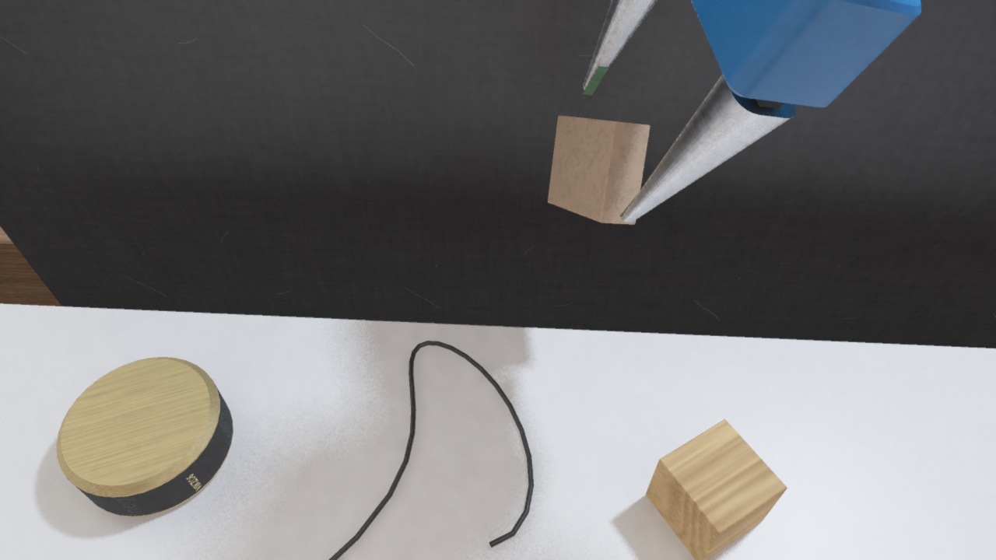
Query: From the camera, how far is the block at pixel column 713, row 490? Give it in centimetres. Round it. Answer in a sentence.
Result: From the look of it, the block at pixel column 713, row 490 is 35 centimetres from the camera.
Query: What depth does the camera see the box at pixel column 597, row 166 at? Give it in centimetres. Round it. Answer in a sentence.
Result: The depth of the box at pixel column 597, row 166 is 38 centimetres.
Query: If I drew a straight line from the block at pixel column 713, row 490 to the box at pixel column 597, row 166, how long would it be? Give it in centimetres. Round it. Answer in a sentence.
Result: The 3D distance between the block at pixel column 713, row 490 and the box at pixel column 597, row 166 comes to 18 centimetres.
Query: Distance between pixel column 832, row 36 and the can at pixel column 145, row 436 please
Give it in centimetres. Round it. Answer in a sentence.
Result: The vector from pixel column 832, row 36 to the can at pixel column 145, row 436 has a length of 37 centimetres.
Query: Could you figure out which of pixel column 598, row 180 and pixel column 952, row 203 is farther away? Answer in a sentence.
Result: As for pixel column 598, row 180 and pixel column 952, row 203, the farther away is pixel column 952, row 203.
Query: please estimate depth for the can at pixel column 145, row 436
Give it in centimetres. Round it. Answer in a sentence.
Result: The picture puts the can at pixel column 145, row 436 at a depth of 38 centimetres.
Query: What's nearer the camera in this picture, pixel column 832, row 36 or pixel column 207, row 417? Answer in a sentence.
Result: Pixel column 832, row 36 and pixel column 207, row 417 differ in depth, and the closer of them is pixel column 832, row 36.
